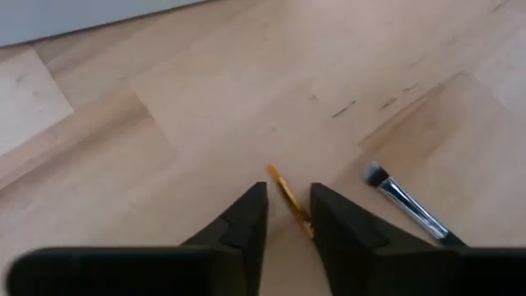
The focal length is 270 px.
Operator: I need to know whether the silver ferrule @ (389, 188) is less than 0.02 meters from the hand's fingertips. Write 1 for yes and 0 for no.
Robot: 0
